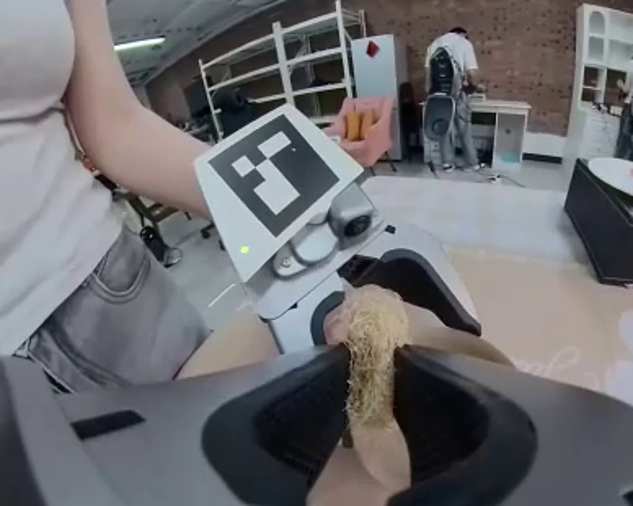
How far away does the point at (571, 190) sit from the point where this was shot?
Around 25.6 centimeters.
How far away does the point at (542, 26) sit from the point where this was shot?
Around 126.8 centimeters.
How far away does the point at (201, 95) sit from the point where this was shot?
Around 401.5 centimeters.
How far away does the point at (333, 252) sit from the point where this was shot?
Around 15.2 centimeters.
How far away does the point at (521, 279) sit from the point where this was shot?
Around 22.5 centimeters.
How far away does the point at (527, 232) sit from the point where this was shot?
Around 27.8 centimeters.
